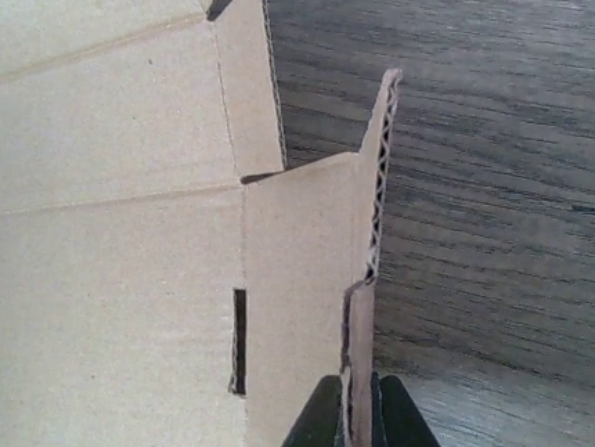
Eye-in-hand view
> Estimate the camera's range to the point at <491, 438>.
Approximately 0.161 metres
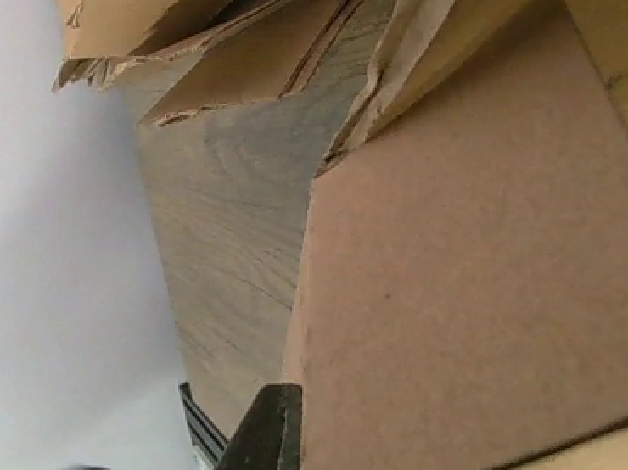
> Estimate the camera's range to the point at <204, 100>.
Approximately 0.264 metres
